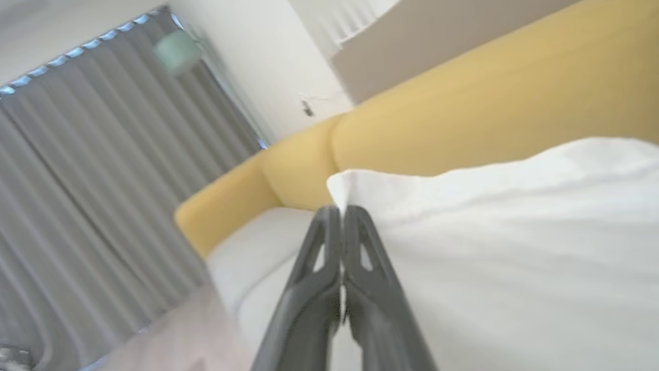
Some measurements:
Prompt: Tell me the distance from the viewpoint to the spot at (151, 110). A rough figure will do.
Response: The depth is 3.2 metres.

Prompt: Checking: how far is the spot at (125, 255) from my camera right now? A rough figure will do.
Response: About 3.2 metres from the camera.

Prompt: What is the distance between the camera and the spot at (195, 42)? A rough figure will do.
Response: It's about 3.2 metres away.

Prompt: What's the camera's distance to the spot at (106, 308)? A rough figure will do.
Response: I'd estimate 3.1 metres.

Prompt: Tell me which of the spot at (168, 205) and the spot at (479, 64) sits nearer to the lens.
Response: The spot at (479, 64), by the look of it.

